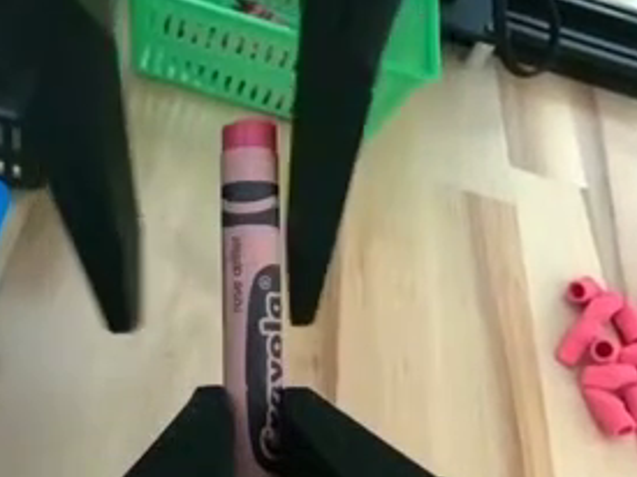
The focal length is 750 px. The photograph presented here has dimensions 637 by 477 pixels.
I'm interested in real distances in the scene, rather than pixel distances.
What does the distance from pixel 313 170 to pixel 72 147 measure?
0.115 feet

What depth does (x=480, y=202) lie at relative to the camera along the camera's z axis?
40.4 cm

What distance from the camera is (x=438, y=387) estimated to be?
0.319 metres

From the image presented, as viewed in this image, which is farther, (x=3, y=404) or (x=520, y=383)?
(x=520, y=383)

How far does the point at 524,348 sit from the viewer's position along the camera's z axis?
0.350 metres

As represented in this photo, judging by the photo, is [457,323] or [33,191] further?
[457,323]

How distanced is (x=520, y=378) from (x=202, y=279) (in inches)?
5.64

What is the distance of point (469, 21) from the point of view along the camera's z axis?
1.545 feet

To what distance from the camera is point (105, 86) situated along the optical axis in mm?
110

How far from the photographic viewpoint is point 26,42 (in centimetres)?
10.2

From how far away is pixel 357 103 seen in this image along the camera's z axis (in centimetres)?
10.8

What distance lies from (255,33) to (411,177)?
0.110 m

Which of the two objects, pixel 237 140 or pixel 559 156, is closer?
pixel 237 140

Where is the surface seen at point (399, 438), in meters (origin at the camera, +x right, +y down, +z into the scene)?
(0.031, 0.078, 0.296)

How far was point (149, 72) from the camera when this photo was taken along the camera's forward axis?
1.222ft

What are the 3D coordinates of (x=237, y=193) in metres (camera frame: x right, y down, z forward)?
(-0.012, -0.006, 0.107)

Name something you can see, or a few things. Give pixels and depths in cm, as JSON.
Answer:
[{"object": "crayon", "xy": [253, 367], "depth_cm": 10.4}]

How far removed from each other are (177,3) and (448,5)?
0.197 m
